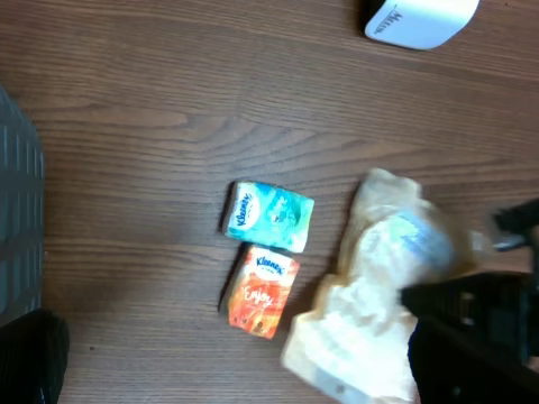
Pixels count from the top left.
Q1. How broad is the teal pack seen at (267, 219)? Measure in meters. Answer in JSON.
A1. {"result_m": 0.052}

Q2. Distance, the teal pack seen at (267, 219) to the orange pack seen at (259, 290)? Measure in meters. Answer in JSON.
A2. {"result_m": 0.064}

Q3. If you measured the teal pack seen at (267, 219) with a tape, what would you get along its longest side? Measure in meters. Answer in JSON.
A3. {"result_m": 0.076}

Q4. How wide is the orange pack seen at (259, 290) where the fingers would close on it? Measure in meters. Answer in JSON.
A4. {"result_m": 0.052}

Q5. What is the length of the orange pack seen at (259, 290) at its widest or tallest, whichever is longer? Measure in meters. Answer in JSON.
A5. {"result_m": 0.075}

